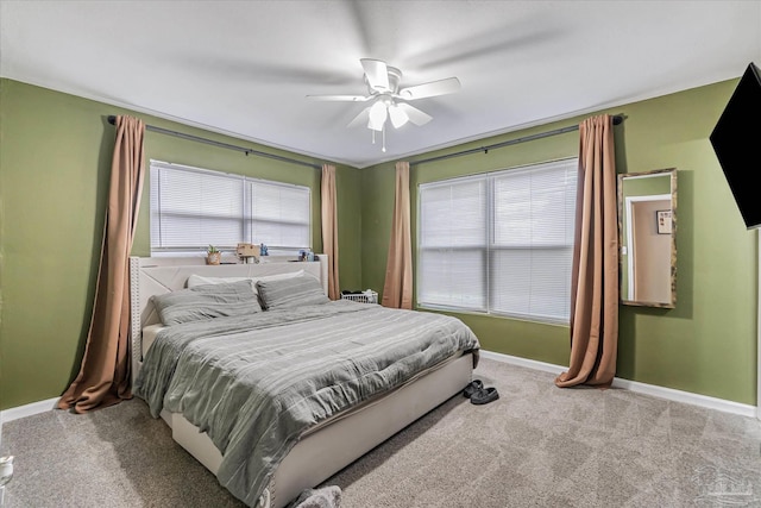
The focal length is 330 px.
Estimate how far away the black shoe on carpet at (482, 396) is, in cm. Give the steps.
Endpoints: (469, 399), (498, 392)
Physical span ≈ 24.9 cm
Apparent span = √((498 − 469)² + (399 − 392)²) = 30 px
Depth = focal length × physical span / apparent span = 330 × 24.9 / 30 = 273.9 cm
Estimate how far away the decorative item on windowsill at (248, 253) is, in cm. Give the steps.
Endpoints: (236, 252), (260, 252)
Physical span ≈ 27.6 cm
Apparent span = 260 − 236 = 24 px
Depth = focal length × physical span / apparent span = 330 × 27.6 / 24 = 379.5 cm
